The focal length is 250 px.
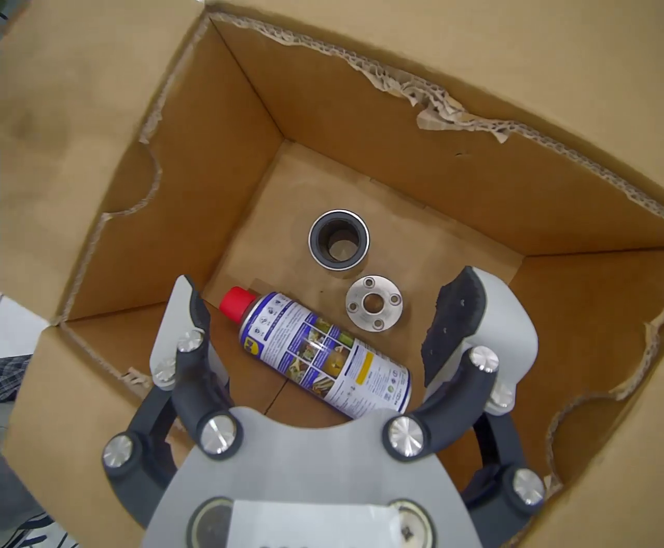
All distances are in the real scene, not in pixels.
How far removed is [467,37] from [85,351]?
0.912 feet

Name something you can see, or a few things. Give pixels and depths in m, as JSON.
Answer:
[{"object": "flange", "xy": [374, 303], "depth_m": 0.248}, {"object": "can", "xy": [321, 358], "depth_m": 0.211}, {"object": "cylinder", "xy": [338, 245], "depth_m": 0.266}, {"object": "box", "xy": [415, 170], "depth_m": 0.198}]

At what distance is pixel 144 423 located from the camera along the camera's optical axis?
7.0cm

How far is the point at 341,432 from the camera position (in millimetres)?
57

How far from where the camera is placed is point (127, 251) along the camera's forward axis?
0.176 metres

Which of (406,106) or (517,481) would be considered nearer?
(517,481)

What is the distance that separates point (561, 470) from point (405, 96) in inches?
8.20

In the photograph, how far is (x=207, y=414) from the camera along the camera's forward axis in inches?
2.41

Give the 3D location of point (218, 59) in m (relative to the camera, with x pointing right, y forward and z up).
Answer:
(-0.072, 0.157, 0.139)

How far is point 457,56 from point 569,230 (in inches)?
5.37

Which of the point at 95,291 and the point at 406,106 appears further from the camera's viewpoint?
the point at 95,291

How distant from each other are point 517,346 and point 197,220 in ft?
0.799

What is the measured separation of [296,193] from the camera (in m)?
0.279

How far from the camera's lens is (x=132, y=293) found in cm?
19.9

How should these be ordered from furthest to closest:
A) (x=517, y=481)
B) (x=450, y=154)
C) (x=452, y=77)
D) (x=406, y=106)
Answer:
(x=450, y=154) > (x=406, y=106) > (x=452, y=77) > (x=517, y=481)

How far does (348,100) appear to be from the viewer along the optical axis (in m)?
0.155

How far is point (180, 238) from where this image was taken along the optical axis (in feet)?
0.717

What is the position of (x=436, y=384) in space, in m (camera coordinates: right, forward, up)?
(0.037, 0.081, -0.040)
